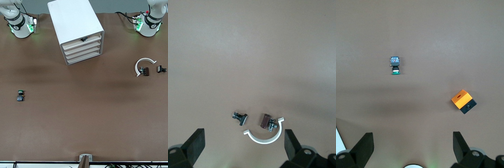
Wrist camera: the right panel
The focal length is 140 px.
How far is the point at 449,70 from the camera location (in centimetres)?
61.7

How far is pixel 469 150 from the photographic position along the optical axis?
113 millimetres

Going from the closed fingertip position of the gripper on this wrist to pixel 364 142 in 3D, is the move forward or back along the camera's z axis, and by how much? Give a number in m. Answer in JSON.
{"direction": "back", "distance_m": 0.035}

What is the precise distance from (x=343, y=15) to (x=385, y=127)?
0.545m

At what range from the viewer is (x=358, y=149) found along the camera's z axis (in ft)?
0.380

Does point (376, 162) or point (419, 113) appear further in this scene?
point (376, 162)

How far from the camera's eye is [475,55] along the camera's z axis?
0.603 m

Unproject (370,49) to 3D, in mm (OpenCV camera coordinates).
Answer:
(-224, -154, 612)

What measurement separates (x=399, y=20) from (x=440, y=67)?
27.3 centimetres

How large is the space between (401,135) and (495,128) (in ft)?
1.528

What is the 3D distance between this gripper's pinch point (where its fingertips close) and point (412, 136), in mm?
550

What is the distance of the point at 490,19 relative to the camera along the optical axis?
0.577 meters

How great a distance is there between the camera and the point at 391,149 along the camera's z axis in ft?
2.260

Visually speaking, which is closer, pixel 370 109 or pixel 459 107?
pixel 459 107

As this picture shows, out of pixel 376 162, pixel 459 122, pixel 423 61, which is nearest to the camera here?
pixel 423 61

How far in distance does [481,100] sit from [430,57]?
317mm

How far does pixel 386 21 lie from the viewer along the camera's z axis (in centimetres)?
59.1

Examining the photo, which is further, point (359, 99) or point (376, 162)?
point (376, 162)

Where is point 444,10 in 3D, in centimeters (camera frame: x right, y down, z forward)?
(10.4, -31.3, 57.7)

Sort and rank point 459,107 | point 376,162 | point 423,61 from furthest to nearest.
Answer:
1. point 376,162
2. point 423,61
3. point 459,107

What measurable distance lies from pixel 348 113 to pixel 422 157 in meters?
0.435

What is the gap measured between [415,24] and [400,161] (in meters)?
0.674

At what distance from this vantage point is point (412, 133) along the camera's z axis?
671 mm

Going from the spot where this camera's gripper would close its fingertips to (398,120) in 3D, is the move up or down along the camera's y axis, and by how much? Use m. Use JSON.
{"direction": "down", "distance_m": 0.116}

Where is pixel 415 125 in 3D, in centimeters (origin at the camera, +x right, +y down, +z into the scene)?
(-2.5, 20.2, 66.4)

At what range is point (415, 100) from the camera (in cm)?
64.4

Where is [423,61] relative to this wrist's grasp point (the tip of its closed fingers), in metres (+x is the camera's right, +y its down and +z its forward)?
(0.026, -0.162, 0.450)
